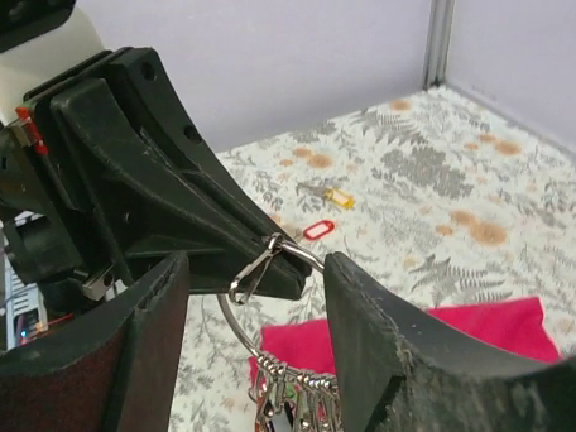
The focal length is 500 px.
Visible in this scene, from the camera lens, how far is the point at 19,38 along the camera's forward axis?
182 millimetres

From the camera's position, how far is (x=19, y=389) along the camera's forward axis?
46mm

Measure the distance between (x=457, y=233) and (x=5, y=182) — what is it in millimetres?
564

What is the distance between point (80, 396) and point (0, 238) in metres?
0.780

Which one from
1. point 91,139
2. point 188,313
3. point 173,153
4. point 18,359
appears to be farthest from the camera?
point 188,313

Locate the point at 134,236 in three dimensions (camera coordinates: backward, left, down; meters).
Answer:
(-0.219, 0.069, 0.009)

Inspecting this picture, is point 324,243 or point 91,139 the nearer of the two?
point 91,139

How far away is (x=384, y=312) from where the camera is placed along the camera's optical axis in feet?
0.321

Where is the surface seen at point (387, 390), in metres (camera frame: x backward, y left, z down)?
(-0.080, -0.016, 0.028)

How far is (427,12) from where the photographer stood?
0.950 m

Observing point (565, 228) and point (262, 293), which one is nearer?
point (262, 293)

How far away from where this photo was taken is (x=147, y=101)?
20.1 cm

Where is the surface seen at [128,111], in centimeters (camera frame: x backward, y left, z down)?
(-20.3, 6.7, -4.4)

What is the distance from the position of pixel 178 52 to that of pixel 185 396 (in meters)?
0.537

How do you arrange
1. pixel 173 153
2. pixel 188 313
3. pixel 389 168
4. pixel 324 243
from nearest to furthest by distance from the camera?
1. pixel 173 153
2. pixel 188 313
3. pixel 324 243
4. pixel 389 168

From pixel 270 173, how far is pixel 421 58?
448 mm

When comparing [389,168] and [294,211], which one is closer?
[294,211]

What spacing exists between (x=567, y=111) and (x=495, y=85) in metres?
0.149

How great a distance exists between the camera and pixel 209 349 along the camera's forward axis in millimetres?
541

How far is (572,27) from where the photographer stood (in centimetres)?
74.7

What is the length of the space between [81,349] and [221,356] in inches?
18.75

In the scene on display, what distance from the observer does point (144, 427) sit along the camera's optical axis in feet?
0.303

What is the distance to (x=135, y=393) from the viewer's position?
0.280 feet
